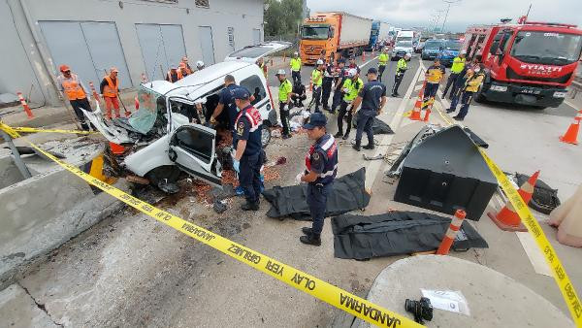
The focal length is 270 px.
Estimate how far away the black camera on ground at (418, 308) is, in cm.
235.9
